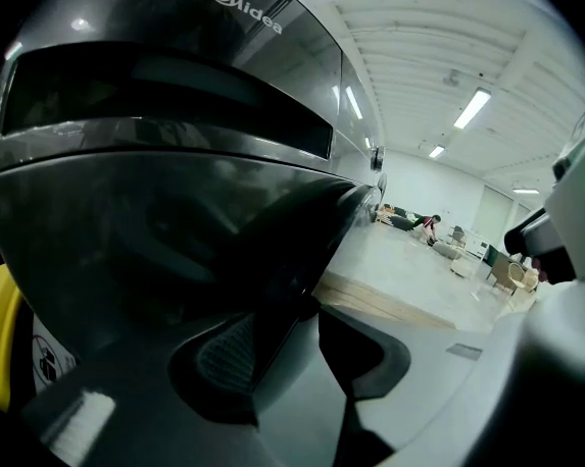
The range from the camera to the spot at pixel (x=415, y=200) is 4.4 m.
The spot at pixel (x=397, y=179) lies at a distance from the door at (x=171, y=236) of about 6.1 m.
From the spot at pixel (x=229, y=212) to the spot at pixel (x=415, y=200) it is 6.1 m.
The z-distance from the camera to the spot at pixel (x=390, y=137) is 3.8 m.
Going straight from the spot at pixel (x=421, y=203) to the spot at pixel (x=390, y=137) covers 2.4 m.
The spot at pixel (x=397, y=179) sits 4.6 m from the camera.
